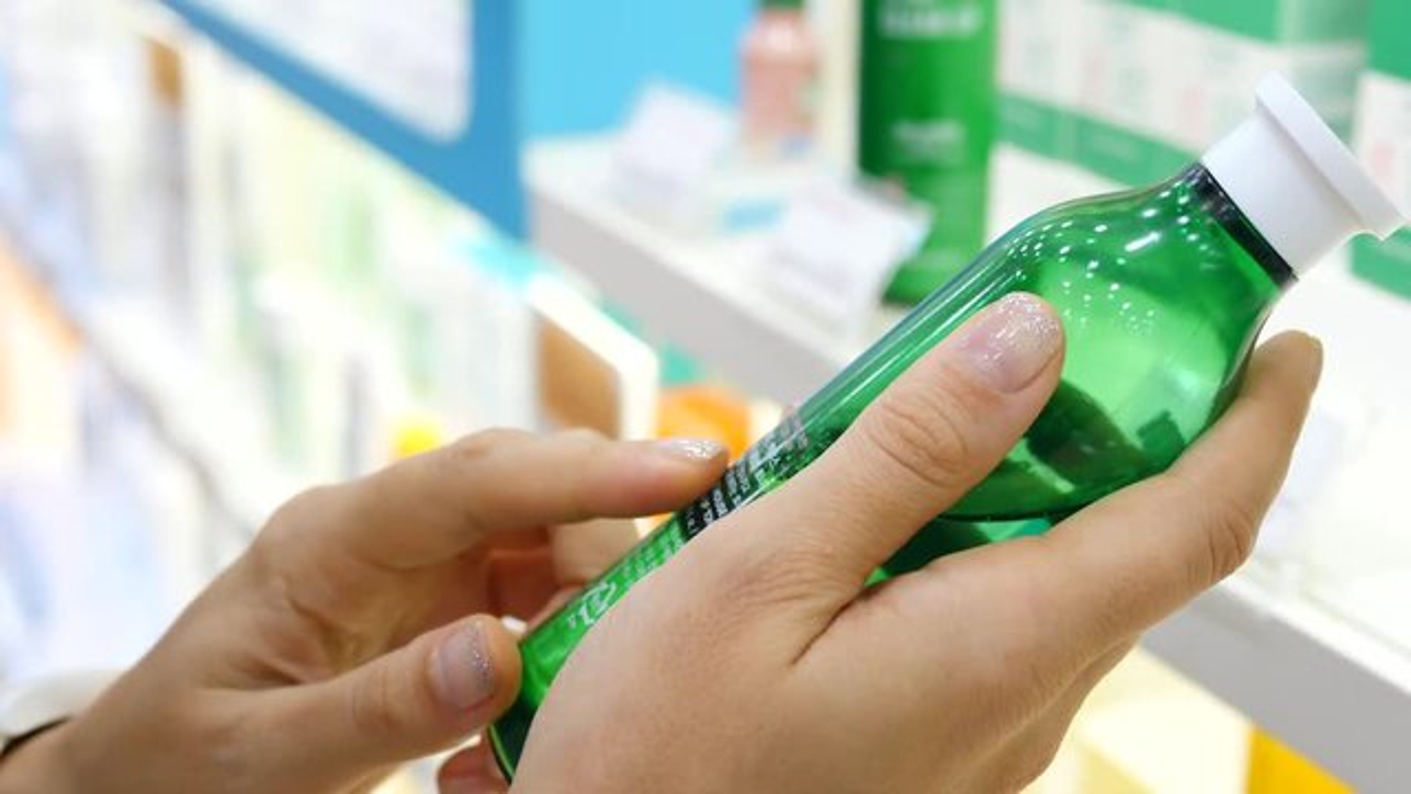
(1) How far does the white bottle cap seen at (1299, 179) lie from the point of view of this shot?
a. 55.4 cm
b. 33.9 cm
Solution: a
